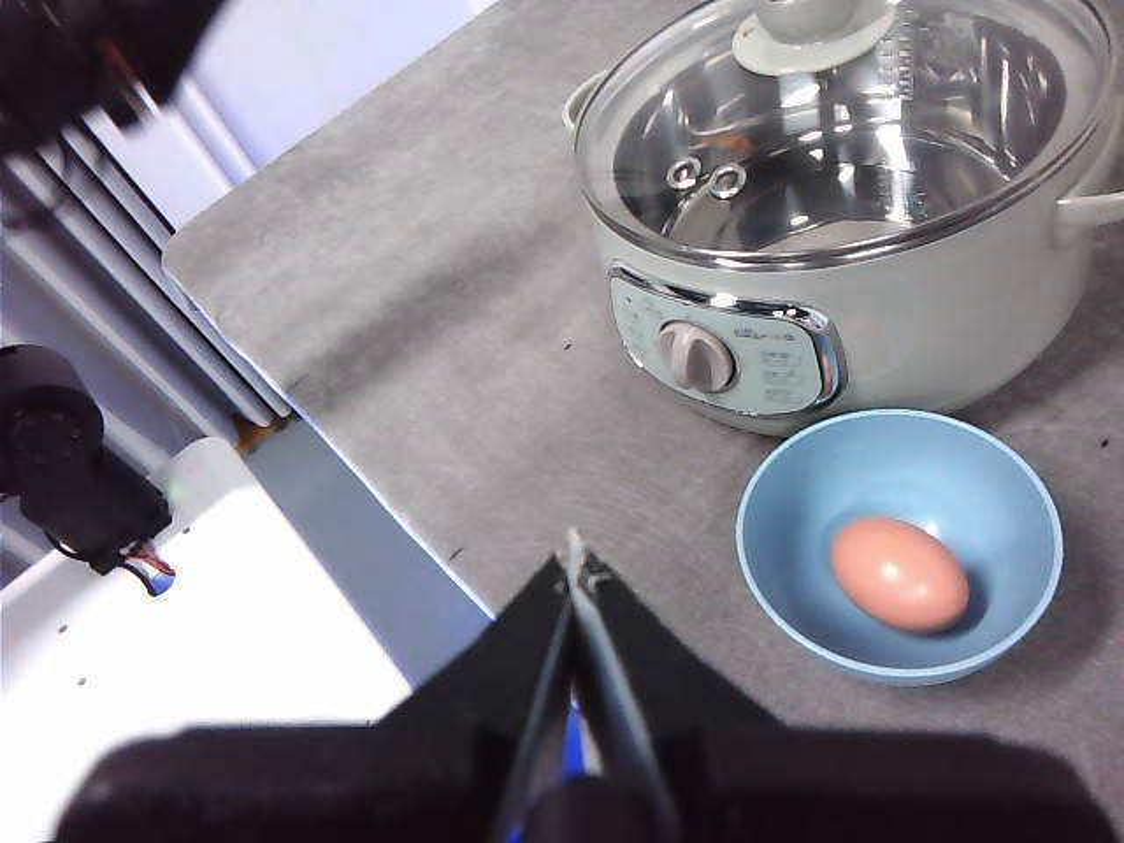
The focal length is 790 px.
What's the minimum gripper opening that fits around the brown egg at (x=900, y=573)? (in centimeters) Probably around 4.2 cm.
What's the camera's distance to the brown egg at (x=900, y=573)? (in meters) 0.329 m, roughly.
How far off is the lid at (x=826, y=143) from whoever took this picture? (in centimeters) About 45.5 cm from the camera.
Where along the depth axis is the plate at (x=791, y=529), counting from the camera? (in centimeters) I'd estimate 36.8 cm.
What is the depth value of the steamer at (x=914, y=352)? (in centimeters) Close to 34.0 cm.
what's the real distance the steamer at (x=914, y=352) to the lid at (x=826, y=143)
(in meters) About 0.173 m, straight-line.
